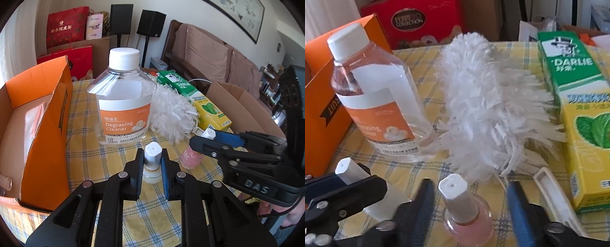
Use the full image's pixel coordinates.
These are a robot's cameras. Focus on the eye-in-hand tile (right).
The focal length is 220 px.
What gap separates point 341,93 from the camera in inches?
6.13

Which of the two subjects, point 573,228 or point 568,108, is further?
point 568,108

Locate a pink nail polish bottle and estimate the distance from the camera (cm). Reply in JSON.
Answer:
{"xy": [467, 221], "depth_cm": 11.7}

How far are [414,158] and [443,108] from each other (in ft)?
0.25

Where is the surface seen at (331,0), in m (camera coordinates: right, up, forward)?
(-0.327, 0.315, 0.433)

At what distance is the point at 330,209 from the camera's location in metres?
0.10

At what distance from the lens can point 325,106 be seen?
21.2 centimetres

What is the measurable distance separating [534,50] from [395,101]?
0.24 m

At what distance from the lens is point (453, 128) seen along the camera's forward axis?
7.00 inches

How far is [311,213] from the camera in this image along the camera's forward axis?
0.09 metres

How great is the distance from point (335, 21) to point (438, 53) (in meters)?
0.34

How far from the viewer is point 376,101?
150 mm

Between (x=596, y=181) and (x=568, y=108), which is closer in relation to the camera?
(x=596, y=181)

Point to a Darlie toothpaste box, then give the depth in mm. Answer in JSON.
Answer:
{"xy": [594, 119], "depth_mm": 149}

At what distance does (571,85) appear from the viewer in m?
0.18

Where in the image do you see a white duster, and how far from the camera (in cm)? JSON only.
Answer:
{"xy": [494, 112], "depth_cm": 15.4}

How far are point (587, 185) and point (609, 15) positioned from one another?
0.88 meters

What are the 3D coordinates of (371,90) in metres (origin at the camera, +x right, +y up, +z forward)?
(-0.061, 0.023, 0.146)

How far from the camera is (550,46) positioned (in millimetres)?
234

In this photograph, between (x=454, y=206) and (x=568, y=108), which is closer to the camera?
(x=454, y=206)
